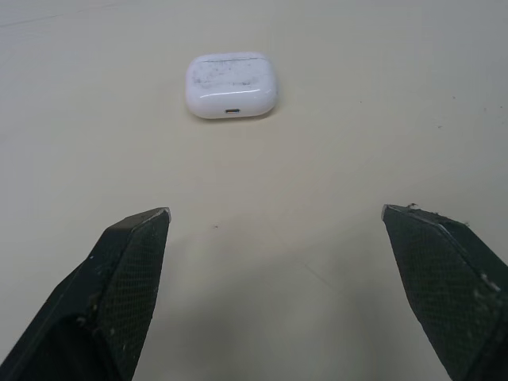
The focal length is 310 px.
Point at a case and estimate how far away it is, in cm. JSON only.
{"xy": [232, 84], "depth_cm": 16.2}
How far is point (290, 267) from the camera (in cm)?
12.3
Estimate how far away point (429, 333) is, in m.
0.075
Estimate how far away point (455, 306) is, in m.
0.066
